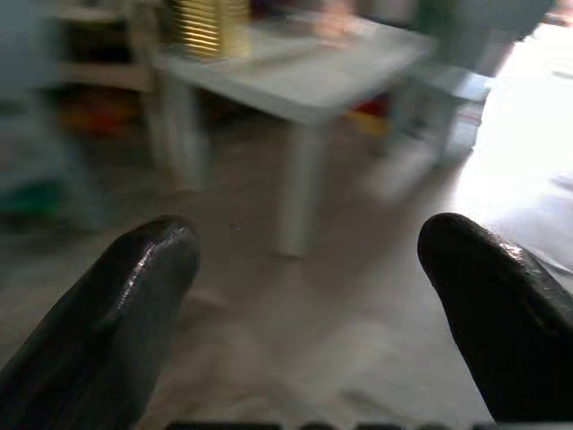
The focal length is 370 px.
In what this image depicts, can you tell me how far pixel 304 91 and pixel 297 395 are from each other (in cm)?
69.0

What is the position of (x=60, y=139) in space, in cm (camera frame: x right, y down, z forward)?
(-60.5, -20.1, 96.3)

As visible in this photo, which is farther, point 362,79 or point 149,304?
point 362,79

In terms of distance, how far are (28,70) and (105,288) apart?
40.78 inches

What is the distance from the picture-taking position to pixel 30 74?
0.856 meters

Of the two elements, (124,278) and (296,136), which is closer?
(124,278)

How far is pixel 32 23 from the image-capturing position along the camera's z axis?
84.1 cm

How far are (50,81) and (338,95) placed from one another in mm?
700

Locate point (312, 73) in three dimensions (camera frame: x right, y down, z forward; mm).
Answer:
(57, -359, 923)

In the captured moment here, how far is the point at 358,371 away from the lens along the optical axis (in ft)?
2.756

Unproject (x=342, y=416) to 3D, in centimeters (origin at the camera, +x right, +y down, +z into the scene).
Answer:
(11.4, 43.0, 78.1)

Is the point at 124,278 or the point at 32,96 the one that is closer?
the point at 124,278

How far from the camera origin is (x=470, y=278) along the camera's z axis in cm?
8.2

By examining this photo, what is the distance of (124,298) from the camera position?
6.5cm

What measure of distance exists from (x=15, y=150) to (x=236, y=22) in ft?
2.106

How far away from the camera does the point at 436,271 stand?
0.317 ft

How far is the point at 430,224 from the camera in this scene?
0.334 feet

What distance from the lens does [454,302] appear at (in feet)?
0.290

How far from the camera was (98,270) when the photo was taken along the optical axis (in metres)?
0.070

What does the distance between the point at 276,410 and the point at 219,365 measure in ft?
0.558

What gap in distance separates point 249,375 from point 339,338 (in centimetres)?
23.2
